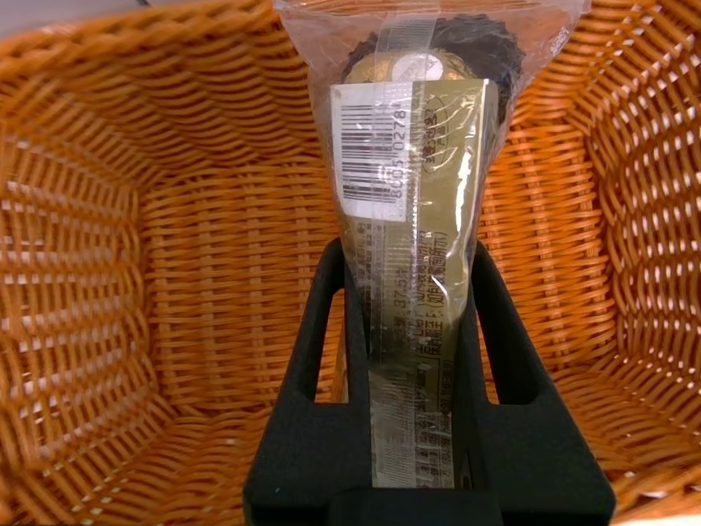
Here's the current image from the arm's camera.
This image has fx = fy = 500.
### Give me the depth of the point at (113, 466). Answer in mm. No need to be exact. Say it as you would aloud.
two hundred two millimetres

### How far is the orange basket at pixel (55, 296) from me, looking through this camera, in mm? No need to be exact. Say it as you would aloud.
two hundred three millimetres

### Depth to the snack bar at pixel (414, 220), please. Answer in mm. No need to be exact. Say it as you would aloud.
eighty-nine millimetres

### Tell me the distance between the camera and the point at (13, 172). Answer in mm. No need to be exact. Say it as you would aloud.
one hundred ninety-three millimetres

### Give me the range from the camera to the point at (446, 303). Answer in mm. No need to be exact. Say it as you would aloud.
ninety-three millimetres

### Distance of the point at (257, 365) from camera < 170 millimetres? Yes or no?
no

### Tell me how far into the scene the point at (538, 164) sits, measured from the camera. Answer in mm. No need to be exact. Say it as you would aloud.
two hundred forty millimetres

### How far does the camera sit from the point at (506, 412), in mm? No need to be exact. Say it as you would aloud.
seventy-five millimetres

